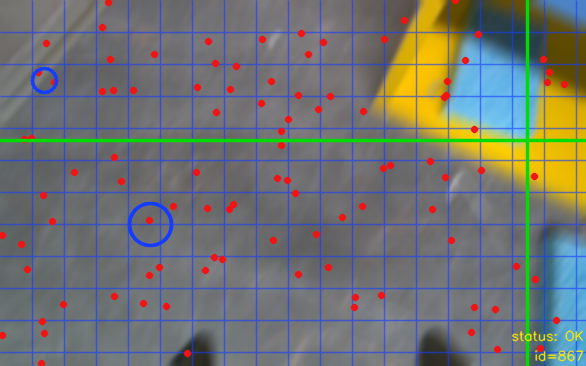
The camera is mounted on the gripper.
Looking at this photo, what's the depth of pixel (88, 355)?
roughly 21.5 cm
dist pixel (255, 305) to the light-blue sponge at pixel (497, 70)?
roughly 27.1 cm
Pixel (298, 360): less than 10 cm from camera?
no
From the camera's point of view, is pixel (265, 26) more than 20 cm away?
yes
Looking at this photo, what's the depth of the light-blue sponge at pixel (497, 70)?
roughly 25.9 cm
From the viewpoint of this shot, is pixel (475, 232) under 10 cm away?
no
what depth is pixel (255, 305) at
roughly 22.6 cm
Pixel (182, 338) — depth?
roughly 21.9 cm
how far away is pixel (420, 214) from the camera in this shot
roughly 24.7 cm
